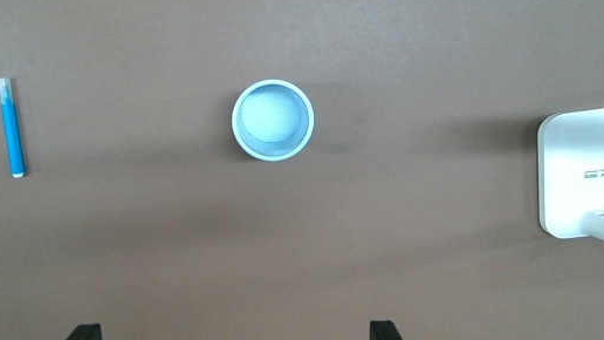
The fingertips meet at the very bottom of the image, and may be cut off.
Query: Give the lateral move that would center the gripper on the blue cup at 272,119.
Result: Right: 2.1 cm.
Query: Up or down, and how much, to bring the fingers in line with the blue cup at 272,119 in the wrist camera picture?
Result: Up: 6.9 cm.
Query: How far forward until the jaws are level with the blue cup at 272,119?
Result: 43.5 cm.
